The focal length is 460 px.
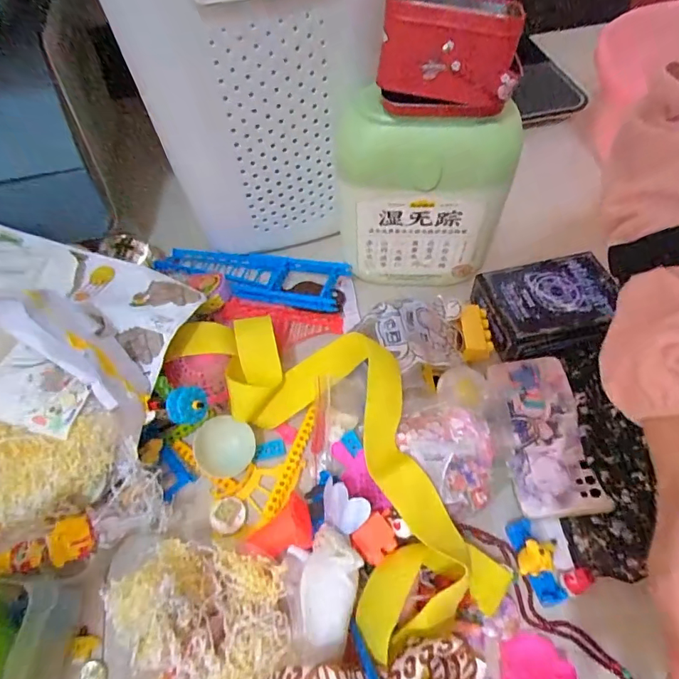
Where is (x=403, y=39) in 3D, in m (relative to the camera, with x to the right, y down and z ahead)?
(0.048, -0.225, 0.347)

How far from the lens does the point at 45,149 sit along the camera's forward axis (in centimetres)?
47.9

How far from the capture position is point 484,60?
0.353 meters

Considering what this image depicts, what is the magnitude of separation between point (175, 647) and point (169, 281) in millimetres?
322

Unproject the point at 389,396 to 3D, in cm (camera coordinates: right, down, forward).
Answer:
(4.7, 5.3, 43.3)

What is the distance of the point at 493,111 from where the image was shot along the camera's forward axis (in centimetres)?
38.7

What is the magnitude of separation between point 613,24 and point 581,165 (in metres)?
0.209

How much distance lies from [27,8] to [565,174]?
0.808 meters

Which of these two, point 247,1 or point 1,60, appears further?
point 1,60

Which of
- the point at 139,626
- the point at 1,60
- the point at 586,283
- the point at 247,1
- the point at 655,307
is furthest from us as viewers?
the point at 586,283

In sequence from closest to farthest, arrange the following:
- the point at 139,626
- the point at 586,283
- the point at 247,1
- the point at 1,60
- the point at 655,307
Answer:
the point at 655,307, the point at 139,626, the point at 247,1, the point at 1,60, the point at 586,283

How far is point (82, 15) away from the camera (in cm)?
38.9

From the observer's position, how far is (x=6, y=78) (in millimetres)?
423

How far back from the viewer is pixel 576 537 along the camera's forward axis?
0.383 meters

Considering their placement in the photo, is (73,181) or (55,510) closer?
(55,510)

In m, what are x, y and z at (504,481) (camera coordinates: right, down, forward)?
(0.146, 0.126, 0.409)

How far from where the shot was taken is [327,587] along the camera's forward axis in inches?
12.92

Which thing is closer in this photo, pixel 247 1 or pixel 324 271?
pixel 247 1

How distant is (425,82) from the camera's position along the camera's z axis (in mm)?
366

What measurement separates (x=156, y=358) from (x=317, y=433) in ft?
0.548

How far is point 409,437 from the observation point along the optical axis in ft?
1.403

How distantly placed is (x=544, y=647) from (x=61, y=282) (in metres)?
0.539

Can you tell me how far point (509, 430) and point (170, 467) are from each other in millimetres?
328
